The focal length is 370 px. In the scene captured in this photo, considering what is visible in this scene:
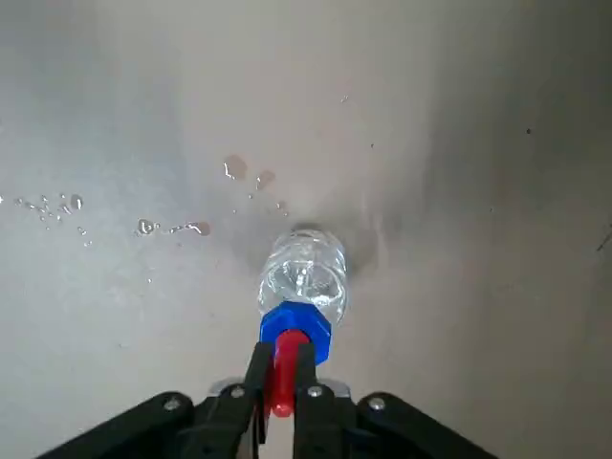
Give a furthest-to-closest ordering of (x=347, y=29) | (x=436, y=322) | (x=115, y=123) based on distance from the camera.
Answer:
1. (x=436, y=322)
2. (x=115, y=123)
3. (x=347, y=29)

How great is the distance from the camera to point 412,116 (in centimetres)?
24.5

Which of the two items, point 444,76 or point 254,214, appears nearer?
point 444,76

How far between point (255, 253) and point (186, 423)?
7.15 inches

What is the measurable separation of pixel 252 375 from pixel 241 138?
0.178 m

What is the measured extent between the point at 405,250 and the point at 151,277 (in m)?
0.197

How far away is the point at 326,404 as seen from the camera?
10.1 centimetres

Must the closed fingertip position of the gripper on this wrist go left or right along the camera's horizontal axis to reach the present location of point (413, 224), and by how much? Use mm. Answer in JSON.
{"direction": "right", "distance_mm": 85}

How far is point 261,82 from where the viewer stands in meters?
0.245

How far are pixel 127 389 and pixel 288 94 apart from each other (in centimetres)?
28.4

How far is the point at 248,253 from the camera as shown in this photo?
0.919 ft

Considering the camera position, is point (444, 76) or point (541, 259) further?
point (541, 259)

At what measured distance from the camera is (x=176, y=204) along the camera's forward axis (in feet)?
0.895

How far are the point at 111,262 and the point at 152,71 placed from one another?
148 millimetres

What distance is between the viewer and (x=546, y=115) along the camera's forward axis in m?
0.239

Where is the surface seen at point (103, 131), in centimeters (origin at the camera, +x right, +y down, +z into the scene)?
(-14.5, -7.1, 26.2)

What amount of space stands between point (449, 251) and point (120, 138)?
25.0 centimetres

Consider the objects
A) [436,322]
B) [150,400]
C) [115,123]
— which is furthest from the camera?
[436,322]

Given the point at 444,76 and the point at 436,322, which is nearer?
the point at 444,76

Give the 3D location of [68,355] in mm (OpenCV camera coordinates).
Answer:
(-207, 107, 318)

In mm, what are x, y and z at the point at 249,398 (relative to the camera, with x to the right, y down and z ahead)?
(-17, 48, 107)

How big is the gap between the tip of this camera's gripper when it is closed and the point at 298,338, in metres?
0.013

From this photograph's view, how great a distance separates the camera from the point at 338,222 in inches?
10.57

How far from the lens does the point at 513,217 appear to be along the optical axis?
25.9 cm

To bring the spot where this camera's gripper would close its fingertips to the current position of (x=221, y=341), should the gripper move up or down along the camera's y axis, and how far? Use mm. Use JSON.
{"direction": "down", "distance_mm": 36}

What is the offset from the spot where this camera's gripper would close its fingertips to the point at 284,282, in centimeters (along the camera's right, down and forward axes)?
(-0.5, -2.5, 5.9)

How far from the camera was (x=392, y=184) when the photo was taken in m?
0.258
